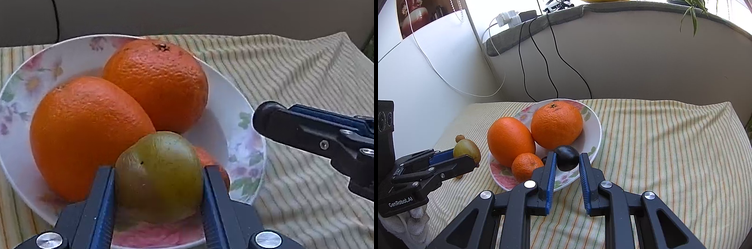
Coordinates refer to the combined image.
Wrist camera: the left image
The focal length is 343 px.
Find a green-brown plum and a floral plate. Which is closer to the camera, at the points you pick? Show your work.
Green-brown plum: pixel (160, 177), depth ≈ 10.2 cm
Floral plate: pixel (233, 107), depth ≈ 25.0 cm
Depths: 10.2 < 25.0
Closer: green-brown plum
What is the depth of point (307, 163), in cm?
26.2
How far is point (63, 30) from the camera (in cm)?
49.1
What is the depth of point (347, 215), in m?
0.23
